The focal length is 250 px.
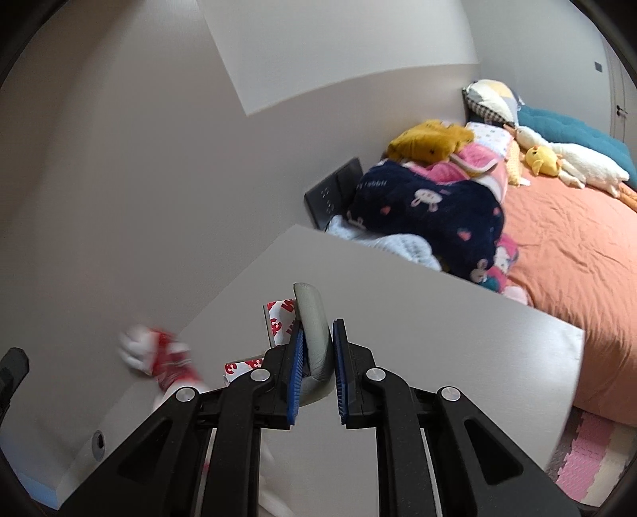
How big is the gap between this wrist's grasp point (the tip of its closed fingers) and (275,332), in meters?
0.024

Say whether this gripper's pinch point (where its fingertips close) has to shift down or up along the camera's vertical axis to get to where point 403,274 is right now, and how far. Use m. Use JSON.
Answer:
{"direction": "up", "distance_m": 0.028}

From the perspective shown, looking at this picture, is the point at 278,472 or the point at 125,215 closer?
the point at 278,472

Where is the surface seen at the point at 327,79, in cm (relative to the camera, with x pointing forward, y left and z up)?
(36.9, -1.8, 36.2)

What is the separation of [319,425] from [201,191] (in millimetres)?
325

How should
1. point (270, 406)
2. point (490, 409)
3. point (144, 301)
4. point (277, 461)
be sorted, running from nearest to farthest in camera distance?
point (270, 406) → point (490, 409) → point (277, 461) → point (144, 301)

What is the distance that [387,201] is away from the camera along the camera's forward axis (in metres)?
0.408

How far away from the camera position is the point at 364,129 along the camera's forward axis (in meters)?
0.488

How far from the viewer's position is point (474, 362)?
0.190m

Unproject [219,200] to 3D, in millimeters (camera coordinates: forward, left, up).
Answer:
(329, 144, 98)

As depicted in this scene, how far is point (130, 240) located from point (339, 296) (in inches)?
11.29

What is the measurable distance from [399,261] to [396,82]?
0.561 m

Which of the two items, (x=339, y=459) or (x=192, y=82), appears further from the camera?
(x=192, y=82)

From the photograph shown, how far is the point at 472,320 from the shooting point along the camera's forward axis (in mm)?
220

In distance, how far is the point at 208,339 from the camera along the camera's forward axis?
1.046 ft

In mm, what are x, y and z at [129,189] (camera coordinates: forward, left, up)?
(227, 236, 98)

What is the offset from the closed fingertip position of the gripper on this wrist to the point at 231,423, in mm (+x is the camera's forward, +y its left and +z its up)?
(-75, 25, -7)

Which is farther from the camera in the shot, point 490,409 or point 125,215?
point 125,215

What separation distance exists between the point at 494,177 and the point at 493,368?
581 millimetres

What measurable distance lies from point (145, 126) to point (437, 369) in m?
0.430

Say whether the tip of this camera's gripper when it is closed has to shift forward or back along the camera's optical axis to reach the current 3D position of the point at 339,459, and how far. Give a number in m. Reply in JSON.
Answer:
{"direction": "forward", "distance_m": 0.041}

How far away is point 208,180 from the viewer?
0.998ft

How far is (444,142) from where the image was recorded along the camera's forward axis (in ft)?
1.491

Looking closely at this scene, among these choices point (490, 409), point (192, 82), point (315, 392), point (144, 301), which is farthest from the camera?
point (144, 301)

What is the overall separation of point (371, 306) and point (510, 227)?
0.670 m

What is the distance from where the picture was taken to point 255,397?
6.9 centimetres

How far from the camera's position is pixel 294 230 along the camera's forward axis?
436 mm
